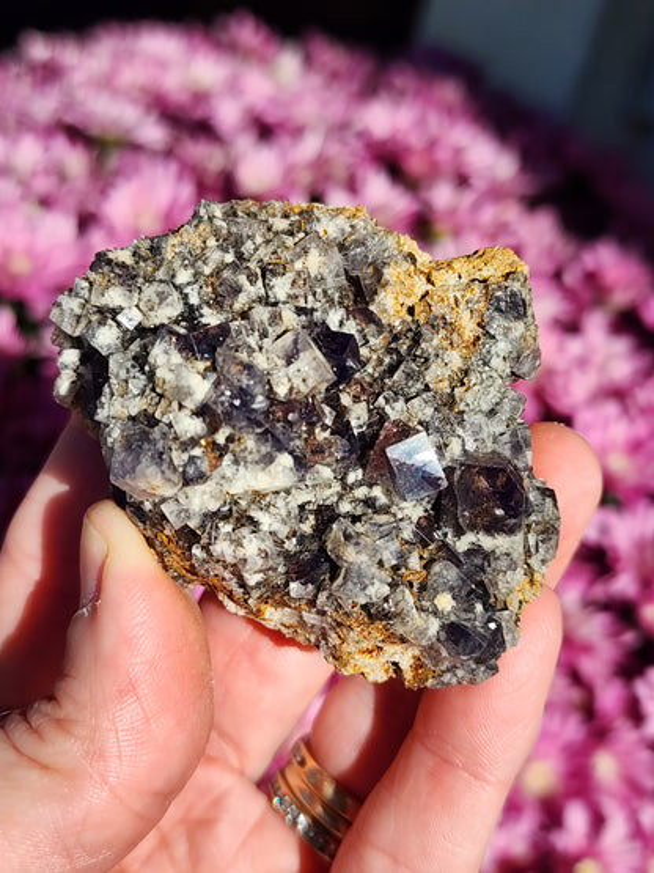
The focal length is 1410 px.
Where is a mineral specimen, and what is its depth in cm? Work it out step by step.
Position in the image: (321, 428)
Endpoints: (118, 249), (519, 607)
Span in pixels = √((519 − 118)² + (607 − 249)²) = 538 px
True span ≈ 8.2 cm
Distance = focal length × true span ÷ span in pixels = 1410 × 8.2 ÷ 538 = 21.5 cm
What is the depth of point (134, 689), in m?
0.209
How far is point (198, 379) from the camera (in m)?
0.207
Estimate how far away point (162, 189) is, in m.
0.306
